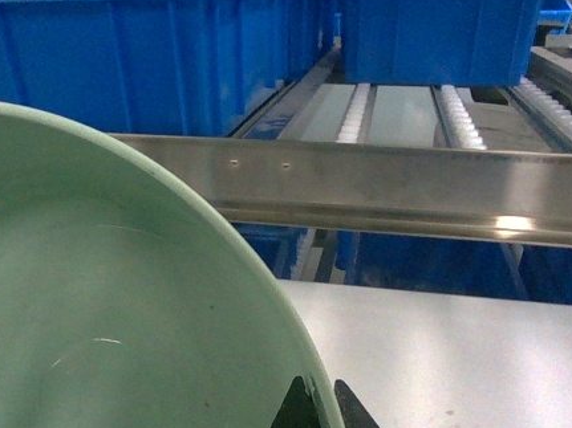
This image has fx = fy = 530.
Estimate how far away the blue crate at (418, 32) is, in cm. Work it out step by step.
Physical span ~ 32.2 cm
Edge pixels: (343, 32), (534, 32)
Apparent span = 534 - 343 = 191 px
Depth = focal length * physical span / apparent span = 530 * 32.2 / 191 = 89.4 cm
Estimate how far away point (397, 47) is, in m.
0.949
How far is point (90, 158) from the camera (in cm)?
7.5
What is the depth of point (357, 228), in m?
0.606
